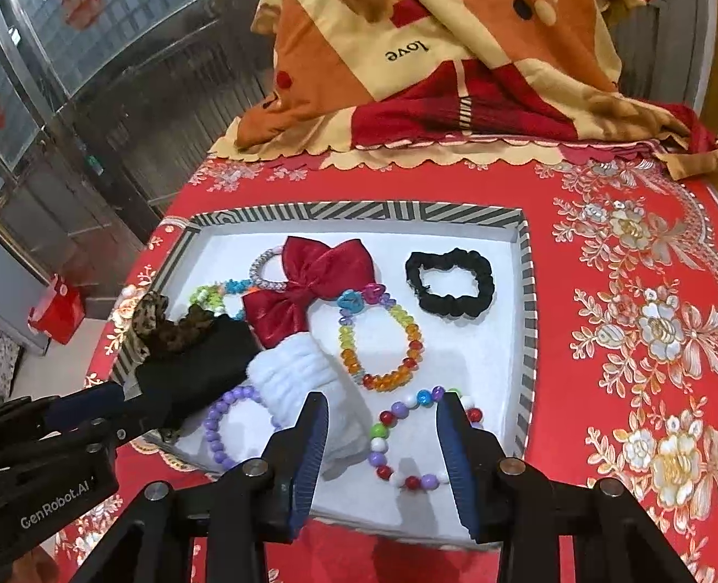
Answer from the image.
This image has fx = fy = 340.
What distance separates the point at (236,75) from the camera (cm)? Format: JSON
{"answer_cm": 60.2}

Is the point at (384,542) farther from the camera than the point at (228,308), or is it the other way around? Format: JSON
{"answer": "point at (228,308)"}

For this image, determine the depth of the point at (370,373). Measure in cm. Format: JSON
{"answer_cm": 22.2}

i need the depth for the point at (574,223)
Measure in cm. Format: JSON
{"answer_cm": 25.7}

